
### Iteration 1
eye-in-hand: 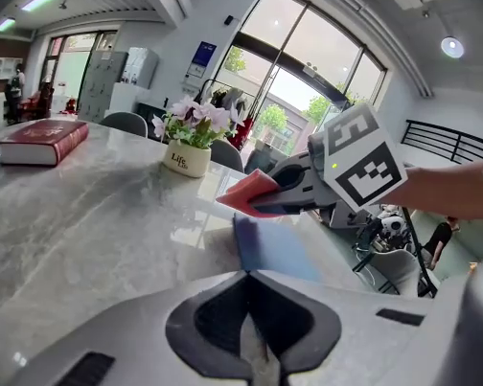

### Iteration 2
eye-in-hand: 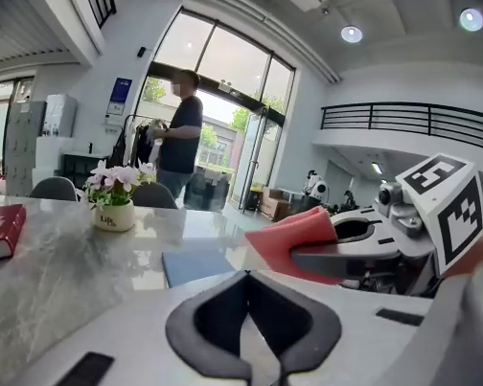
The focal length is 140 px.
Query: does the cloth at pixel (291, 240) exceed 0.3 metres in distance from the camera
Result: nope
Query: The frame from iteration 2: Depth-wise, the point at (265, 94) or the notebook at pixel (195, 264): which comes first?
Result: notebook at pixel (195, 264)
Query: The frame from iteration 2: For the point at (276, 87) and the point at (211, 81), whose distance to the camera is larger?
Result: point at (276, 87)
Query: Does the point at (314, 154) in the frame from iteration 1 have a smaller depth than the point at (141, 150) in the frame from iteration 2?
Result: yep
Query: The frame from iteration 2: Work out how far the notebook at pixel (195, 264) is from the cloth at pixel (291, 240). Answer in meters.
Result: 0.258
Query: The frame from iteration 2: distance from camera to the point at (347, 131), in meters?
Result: 3.371
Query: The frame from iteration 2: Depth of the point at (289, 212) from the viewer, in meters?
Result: 3.479
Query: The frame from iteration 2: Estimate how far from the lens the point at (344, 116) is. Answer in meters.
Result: 3.511
